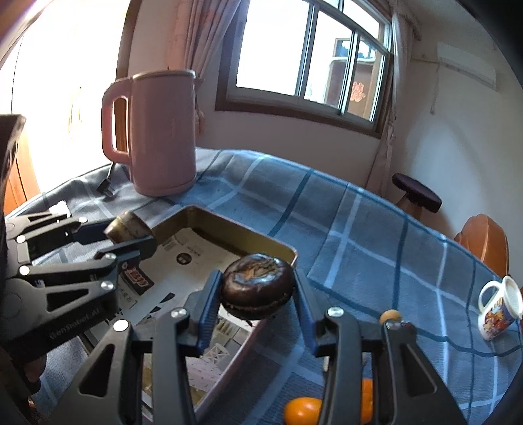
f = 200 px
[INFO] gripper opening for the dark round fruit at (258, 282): 37 mm
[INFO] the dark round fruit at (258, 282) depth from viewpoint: 97 mm
